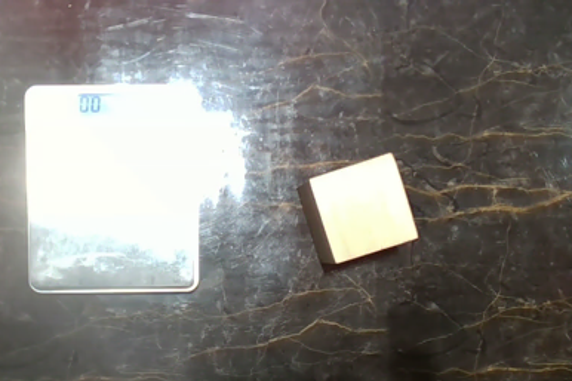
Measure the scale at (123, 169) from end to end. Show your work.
Actual size ≈ 12.7 cm
Edge pixels: (123, 85), (123, 291)
Size in pixels = 291 - 85 = 206 px
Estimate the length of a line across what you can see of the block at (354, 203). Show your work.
Actual size ≈ 4.9 cm
Edge pixels: (343, 168), (371, 252)
Size in pixels = sqrt((371 - 343)^2 + (252 - 168)^2) = 89 px
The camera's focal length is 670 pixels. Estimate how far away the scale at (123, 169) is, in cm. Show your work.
Depth = focal length * actual size / size in pixels = 670 * 12.7 / 206 = 41.3 cm
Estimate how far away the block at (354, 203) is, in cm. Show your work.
Depth = focal length * actual size / size in pixels = 670 * 4.9 / 89 = 36.9 cm
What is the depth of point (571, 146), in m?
0.421
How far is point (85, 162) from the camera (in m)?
0.411
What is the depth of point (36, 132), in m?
0.412
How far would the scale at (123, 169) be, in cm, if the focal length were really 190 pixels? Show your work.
Depth = focal length * actual size / size in pixels = 190 * 12.7 / 206 = 11.7 cm
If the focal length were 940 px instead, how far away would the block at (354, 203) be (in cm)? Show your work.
Depth = focal length * actual size / size in pixels = 940 * 4.9 / 89 = 51.8 cm
